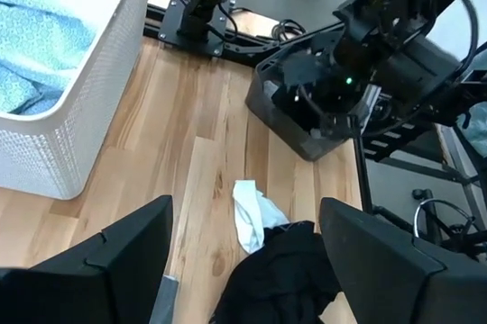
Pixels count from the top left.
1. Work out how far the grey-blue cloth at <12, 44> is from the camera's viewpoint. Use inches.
12.0
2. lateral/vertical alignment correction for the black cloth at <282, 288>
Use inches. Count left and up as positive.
[-2.6, -8.5]
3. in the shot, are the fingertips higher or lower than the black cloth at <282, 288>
higher
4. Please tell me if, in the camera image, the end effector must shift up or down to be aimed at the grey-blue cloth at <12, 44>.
up
